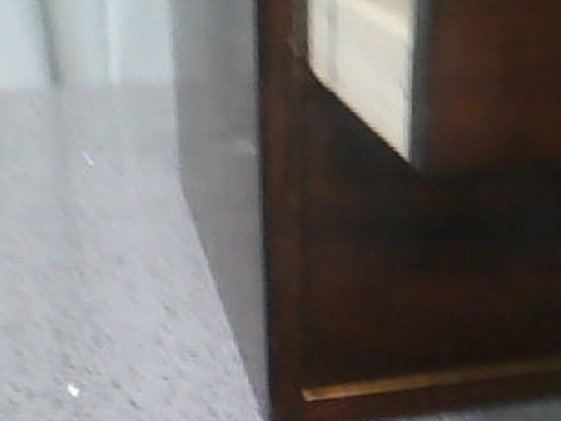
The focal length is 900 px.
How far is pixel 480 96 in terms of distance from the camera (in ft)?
0.568

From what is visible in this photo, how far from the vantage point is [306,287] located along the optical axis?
282 mm

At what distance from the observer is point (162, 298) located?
0.389 m

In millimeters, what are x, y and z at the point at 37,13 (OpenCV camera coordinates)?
(-179, -145, 680)

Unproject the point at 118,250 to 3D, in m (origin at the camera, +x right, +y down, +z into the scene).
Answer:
(-0.078, 0.020, 0.438)

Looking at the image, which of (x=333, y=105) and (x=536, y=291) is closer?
(x=333, y=105)

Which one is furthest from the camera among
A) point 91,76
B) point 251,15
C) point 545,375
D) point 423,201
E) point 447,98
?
point 91,76

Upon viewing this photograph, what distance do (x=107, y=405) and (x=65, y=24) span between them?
44.0 centimetres

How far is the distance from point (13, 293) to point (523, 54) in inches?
11.13

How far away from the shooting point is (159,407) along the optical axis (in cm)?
31.0

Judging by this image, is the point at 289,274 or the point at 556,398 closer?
the point at 289,274

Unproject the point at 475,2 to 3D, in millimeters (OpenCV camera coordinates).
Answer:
(36, -38, 167)

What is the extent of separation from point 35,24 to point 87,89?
0.062 meters

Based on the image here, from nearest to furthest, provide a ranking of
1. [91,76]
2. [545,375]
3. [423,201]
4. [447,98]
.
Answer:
[447,98], [423,201], [545,375], [91,76]

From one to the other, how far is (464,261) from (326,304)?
4.6 centimetres

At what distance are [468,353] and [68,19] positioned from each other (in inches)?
19.03

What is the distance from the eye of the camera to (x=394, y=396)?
29.5 centimetres

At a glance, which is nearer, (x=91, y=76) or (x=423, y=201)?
(x=423, y=201)

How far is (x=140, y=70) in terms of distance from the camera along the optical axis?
28.02 inches

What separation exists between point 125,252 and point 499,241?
0.207 meters

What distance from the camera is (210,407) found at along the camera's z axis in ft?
1.011

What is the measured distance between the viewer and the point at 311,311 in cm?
28.5

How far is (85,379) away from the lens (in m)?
0.328
